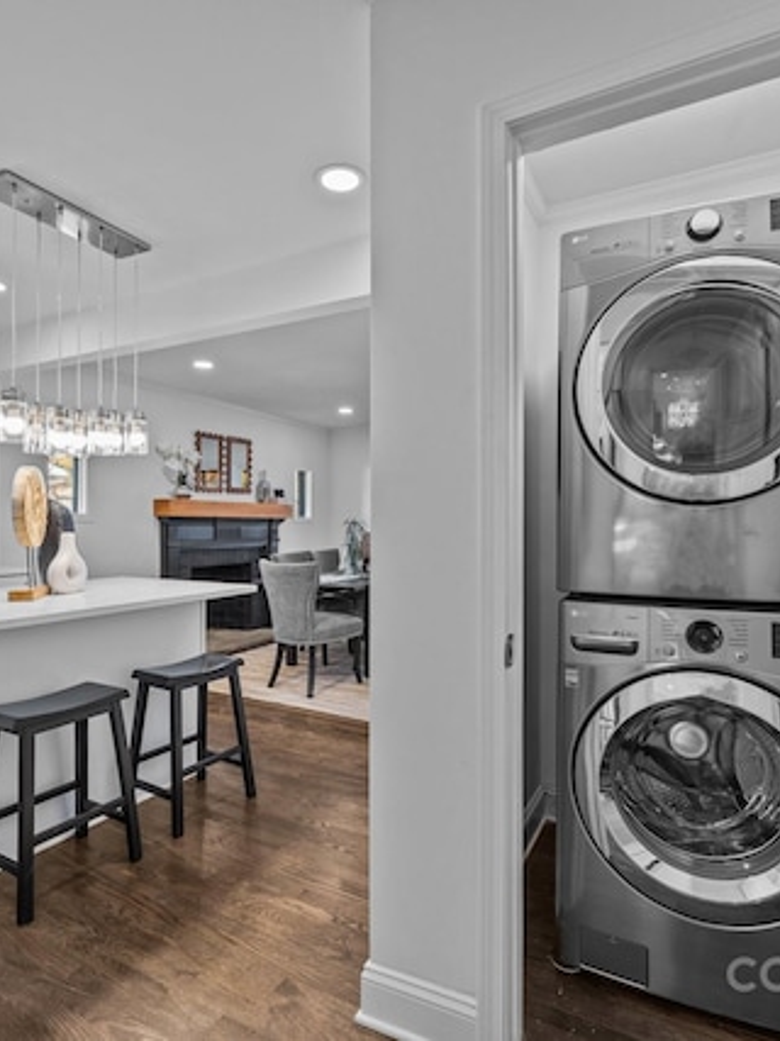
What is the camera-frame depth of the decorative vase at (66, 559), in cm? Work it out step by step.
Edges: (66, 531), (66, 594)
Actual size across the line of sight ≈ 25.9 cm
Apparent size = 594 − 531 = 63 px
Focal length ≈ 640 px
Depth = focal length × actual size / apparent size = 640 × 25.9 / 63 = 263.1 cm
